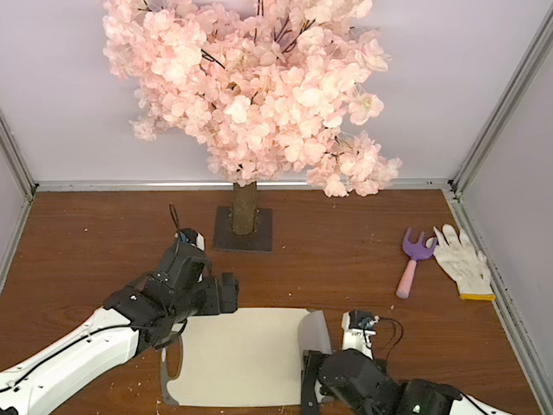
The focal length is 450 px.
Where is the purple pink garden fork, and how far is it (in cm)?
(419, 250), 107.5 cm
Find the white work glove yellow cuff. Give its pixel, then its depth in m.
(470, 269), 1.054 m
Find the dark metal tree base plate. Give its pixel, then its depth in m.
(225, 236), 1.125 m
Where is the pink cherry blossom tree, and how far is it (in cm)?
(275, 79), 65.9 cm
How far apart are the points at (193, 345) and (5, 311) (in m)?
0.438
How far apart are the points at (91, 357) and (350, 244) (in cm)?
76.2
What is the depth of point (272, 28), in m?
0.807
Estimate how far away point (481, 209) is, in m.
1.230
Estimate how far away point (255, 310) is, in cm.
99.9
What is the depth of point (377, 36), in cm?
81.3
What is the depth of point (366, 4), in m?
0.664
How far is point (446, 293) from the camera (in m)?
1.024
